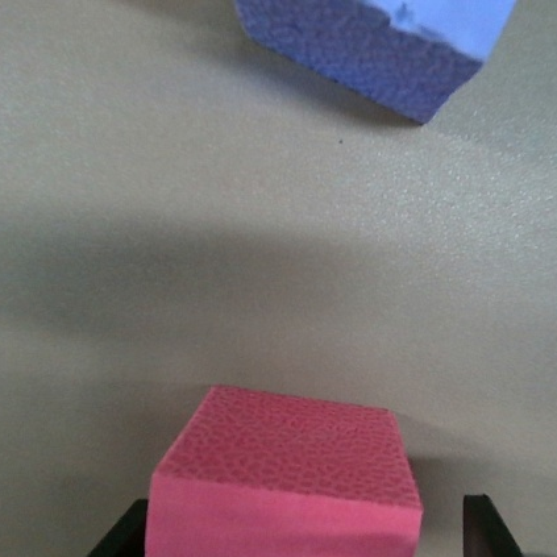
What depth does the camera see the pebbly pink foam cube at (285,520) at? No need to be exact.
11 cm.
